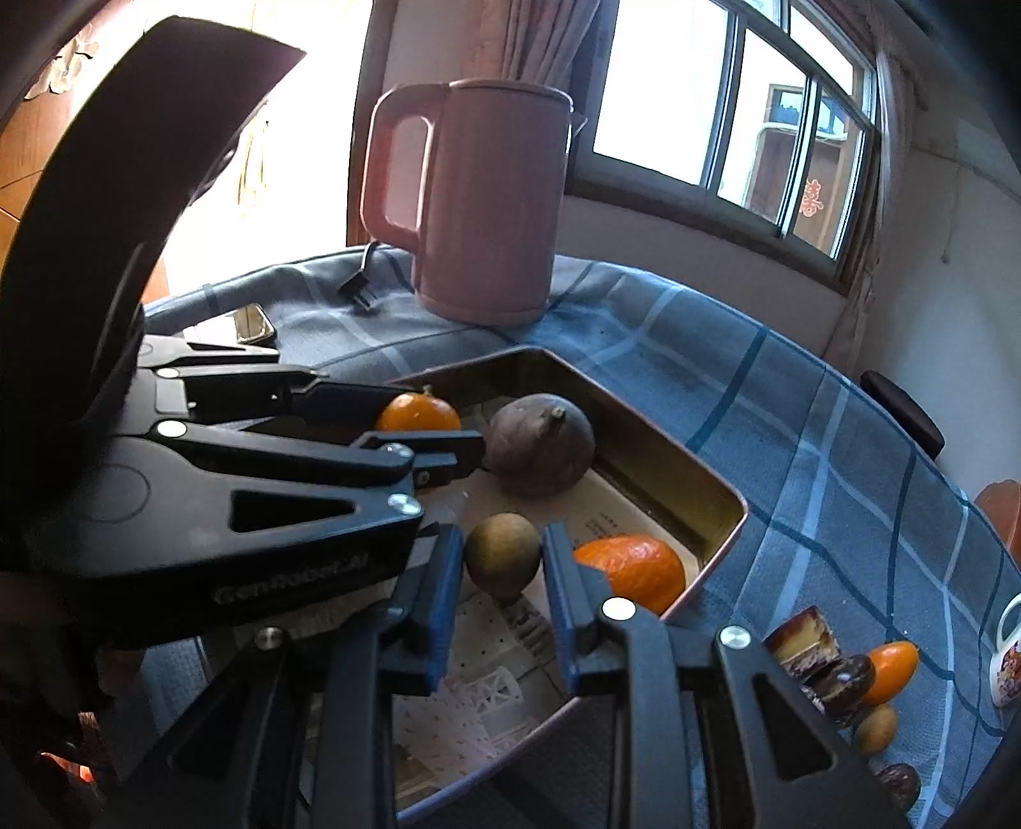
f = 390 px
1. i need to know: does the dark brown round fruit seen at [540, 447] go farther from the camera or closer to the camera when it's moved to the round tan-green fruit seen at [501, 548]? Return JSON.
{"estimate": "closer"}
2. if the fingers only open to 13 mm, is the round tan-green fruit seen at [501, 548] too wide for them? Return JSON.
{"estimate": true}
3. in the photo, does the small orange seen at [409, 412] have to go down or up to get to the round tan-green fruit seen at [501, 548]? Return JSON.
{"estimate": "down"}
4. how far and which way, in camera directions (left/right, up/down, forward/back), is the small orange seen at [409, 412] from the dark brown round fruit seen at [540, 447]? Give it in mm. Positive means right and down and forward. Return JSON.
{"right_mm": -50, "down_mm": -13, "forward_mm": -25}
